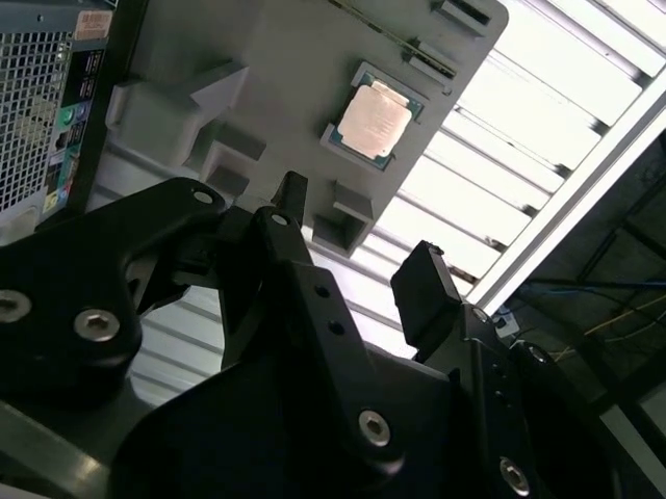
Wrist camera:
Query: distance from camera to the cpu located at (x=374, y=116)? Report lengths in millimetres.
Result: 289 mm
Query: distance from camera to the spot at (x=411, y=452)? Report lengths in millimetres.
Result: 68 mm
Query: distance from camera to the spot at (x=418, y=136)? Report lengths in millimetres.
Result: 309 mm
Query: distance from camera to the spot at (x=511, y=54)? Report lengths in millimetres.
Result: 288 mm
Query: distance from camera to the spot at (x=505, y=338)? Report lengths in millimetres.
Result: 1423 mm
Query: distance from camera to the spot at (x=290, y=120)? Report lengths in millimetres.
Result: 306 mm
